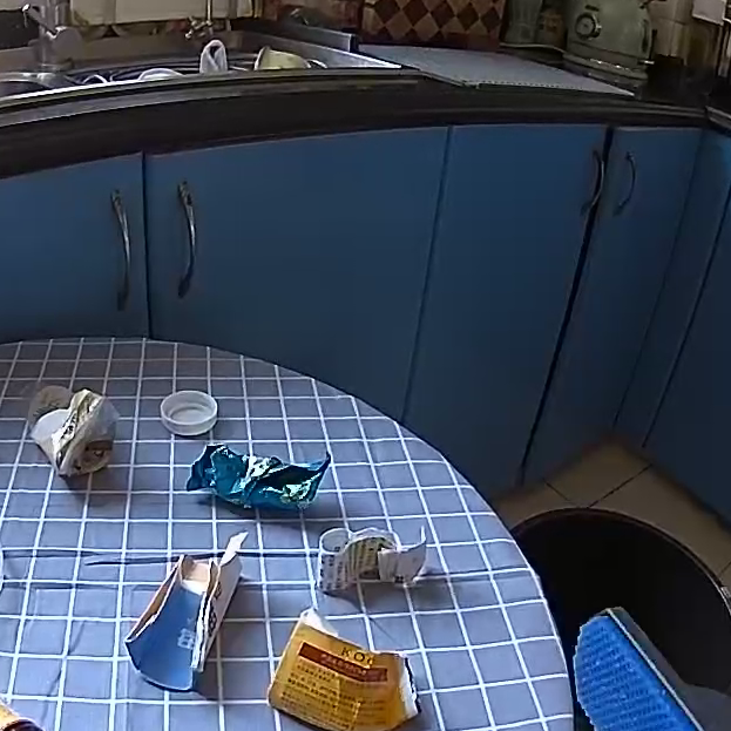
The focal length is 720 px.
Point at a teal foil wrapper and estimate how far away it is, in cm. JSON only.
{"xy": [259, 478], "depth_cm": 43.4}
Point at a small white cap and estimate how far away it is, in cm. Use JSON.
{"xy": [191, 413], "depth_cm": 51.9}
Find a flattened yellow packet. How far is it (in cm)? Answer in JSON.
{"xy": [344, 675], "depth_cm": 31.6}
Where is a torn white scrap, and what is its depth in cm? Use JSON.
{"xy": [373, 557], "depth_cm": 40.3}
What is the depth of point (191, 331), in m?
0.720
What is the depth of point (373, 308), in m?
0.856
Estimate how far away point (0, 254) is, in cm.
56.2
